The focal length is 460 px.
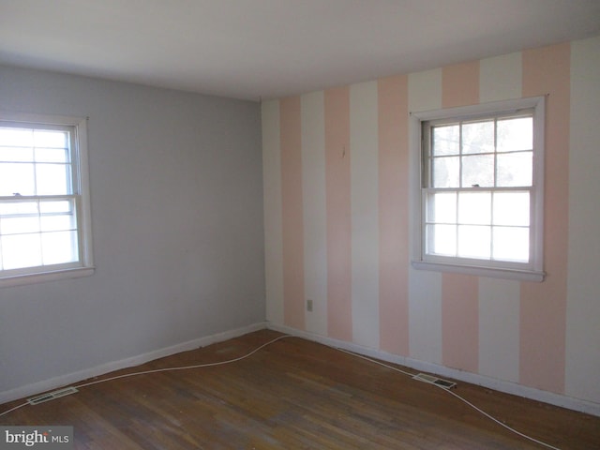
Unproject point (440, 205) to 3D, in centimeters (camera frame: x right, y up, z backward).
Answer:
(118, 16, -388)

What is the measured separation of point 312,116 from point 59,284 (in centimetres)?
275

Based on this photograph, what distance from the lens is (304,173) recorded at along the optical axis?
4.77 m

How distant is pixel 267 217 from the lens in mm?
5191

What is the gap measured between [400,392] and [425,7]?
2.67 meters

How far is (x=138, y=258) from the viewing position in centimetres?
417

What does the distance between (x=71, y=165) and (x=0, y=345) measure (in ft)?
4.82

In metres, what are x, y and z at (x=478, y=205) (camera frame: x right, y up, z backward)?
(1.41, 0.15, -3.64)

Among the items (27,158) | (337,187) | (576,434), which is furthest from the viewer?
(337,187)

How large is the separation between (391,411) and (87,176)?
300cm

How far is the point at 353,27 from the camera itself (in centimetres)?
277

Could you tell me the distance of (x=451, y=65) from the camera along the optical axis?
3.63 metres

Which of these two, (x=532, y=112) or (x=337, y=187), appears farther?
(x=337, y=187)

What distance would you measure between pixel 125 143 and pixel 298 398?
2595 mm

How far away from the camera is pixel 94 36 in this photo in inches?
111

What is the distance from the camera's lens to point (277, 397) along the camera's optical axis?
3500 mm

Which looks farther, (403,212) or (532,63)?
(403,212)

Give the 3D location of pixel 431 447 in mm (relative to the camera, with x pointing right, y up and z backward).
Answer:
(790, -1335, -2768)

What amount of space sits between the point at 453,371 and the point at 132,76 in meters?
3.59

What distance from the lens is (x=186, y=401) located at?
11.2 feet

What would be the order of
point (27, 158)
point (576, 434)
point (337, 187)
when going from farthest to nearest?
point (337, 187), point (27, 158), point (576, 434)

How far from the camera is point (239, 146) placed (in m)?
4.93

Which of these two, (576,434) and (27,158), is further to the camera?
(27,158)
